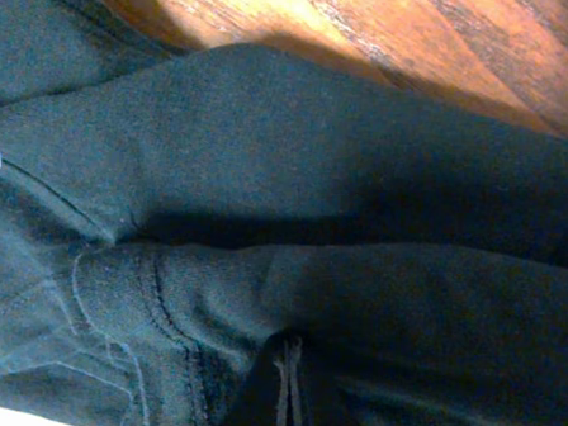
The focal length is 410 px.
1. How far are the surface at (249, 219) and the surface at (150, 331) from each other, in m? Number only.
0.042
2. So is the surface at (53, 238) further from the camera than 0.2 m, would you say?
No.
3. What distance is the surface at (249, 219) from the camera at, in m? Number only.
0.103
